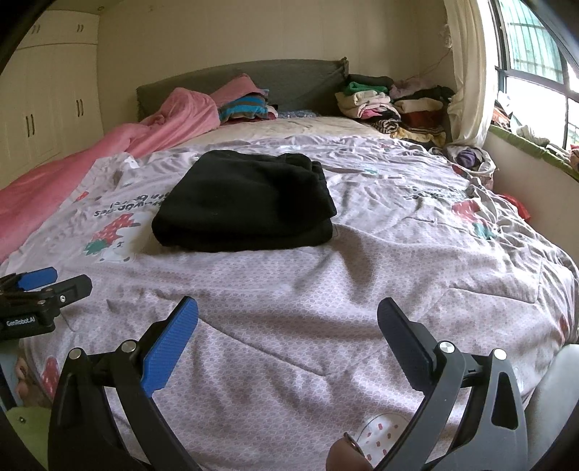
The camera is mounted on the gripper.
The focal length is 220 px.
I want the one farther from the camera, point (241, 296) or point (366, 400). Format: JSON
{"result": "point (241, 296)"}
Please determine how far apart point (227, 57) and point (357, 376) are. I need it in centimetres. Format: JSON
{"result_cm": 249.6}
Need to know if point (178, 242) is further from the camera than point (388, 154). Format: JSON
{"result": false}
the camera and point (357, 376) more than 20 cm apart? Format: JSON
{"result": false}
Tell me the distance between point (370, 246) and point (366, 400). I need it in centimetres. Format: JSON
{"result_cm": 13.2}
From where this photo was taken, how far away is point (227, 57)? I need it in centimetres. Format: JSON
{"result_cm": 161.2}
Find the depth of point (370, 246). I need it in centimetres. Format: JSON
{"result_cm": 19.3}
